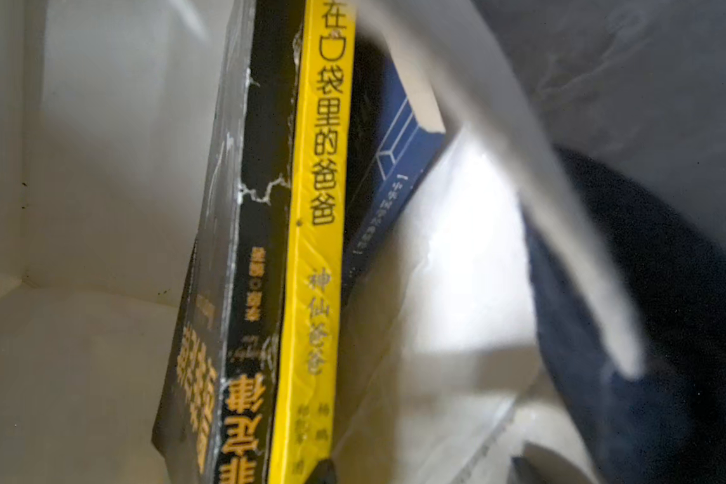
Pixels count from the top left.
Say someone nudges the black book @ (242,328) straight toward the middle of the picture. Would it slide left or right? right
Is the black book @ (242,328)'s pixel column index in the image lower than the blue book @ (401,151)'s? yes
